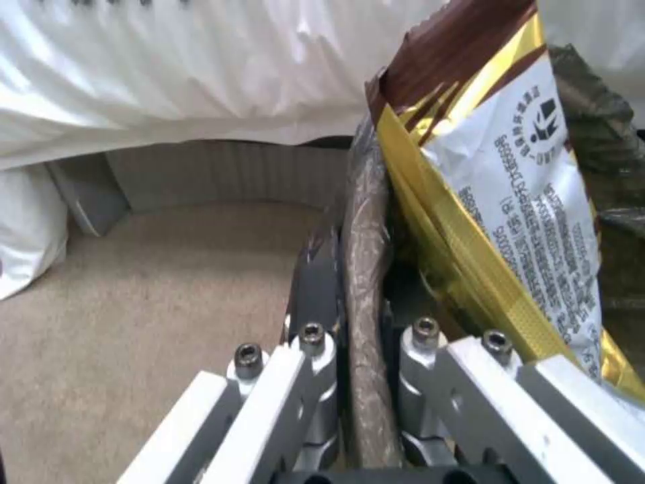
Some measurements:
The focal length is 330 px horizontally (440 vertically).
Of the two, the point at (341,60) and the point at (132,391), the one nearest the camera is the point at (341,60).
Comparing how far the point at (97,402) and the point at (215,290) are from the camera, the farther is the point at (215,290).
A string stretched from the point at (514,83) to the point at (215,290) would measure 609 millimetres.
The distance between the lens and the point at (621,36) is 360 millimetres.
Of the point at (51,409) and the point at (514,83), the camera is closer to the point at (514,83).
